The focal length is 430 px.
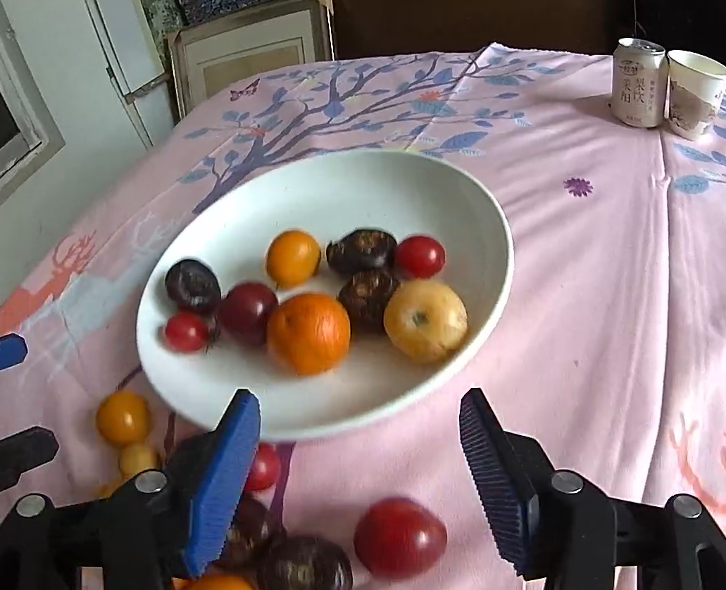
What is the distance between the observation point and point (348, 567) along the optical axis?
163 millimetres

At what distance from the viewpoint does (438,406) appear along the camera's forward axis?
0.225 m

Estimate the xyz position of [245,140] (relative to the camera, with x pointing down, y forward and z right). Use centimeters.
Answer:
(-19.8, 51.8, -15.1)

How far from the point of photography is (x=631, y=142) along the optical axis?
0.356 metres

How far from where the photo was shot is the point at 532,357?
231 mm

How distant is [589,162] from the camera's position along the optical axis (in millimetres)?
344

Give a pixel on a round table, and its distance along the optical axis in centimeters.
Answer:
(605, 246), 27.4 centimeters

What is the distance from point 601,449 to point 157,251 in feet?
1.291

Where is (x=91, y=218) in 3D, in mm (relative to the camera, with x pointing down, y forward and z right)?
(-95, 462, -340)

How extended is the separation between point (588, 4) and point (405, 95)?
2.628ft

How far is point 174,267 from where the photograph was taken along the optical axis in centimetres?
28.5

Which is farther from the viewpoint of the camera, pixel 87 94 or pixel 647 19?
pixel 87 94

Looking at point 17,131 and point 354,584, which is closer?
point 354,584

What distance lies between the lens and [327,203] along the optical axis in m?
0.355

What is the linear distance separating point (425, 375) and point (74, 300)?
353mm

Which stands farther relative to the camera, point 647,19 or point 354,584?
point 647,19

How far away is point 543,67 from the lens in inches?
19.85

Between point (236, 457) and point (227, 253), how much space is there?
0.266 meters
